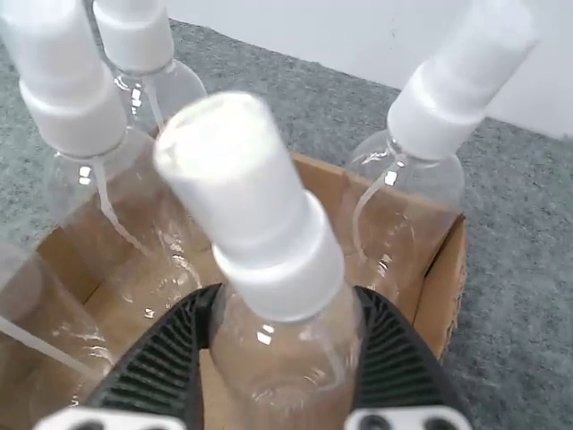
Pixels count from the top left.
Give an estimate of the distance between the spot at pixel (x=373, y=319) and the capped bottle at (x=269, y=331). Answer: 2.9cm
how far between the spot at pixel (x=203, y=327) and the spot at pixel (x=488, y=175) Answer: 22.3cm
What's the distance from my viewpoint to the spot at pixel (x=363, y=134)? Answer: 28.4cm
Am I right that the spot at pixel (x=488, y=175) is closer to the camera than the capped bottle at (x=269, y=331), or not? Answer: No
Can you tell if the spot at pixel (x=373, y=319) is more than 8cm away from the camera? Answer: Yes
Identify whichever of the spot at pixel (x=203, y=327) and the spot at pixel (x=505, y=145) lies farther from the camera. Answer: The spot at pixel (x=505, y=145)
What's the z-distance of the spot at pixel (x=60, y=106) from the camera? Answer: 10.0cm
